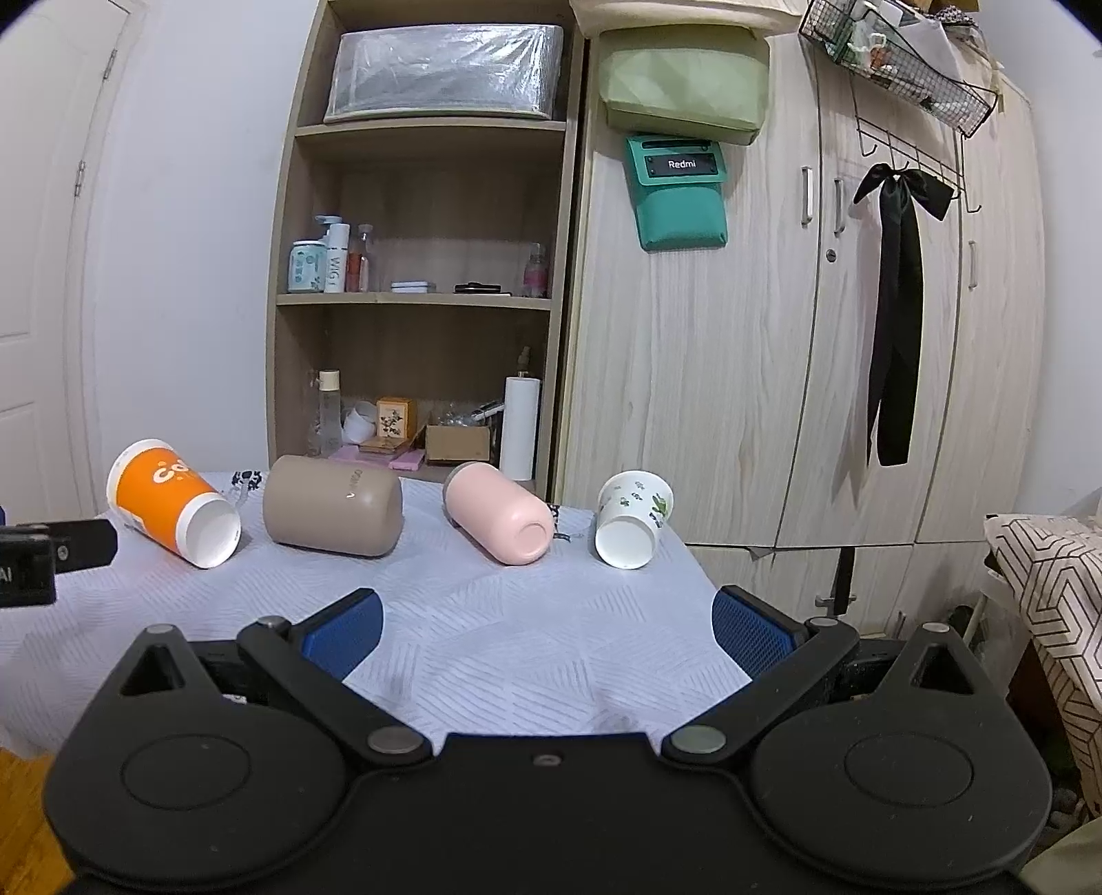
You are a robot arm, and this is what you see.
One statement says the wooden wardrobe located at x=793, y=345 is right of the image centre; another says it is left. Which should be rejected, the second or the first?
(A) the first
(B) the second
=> (B)
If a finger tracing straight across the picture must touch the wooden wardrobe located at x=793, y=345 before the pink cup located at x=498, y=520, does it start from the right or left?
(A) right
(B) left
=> (A)
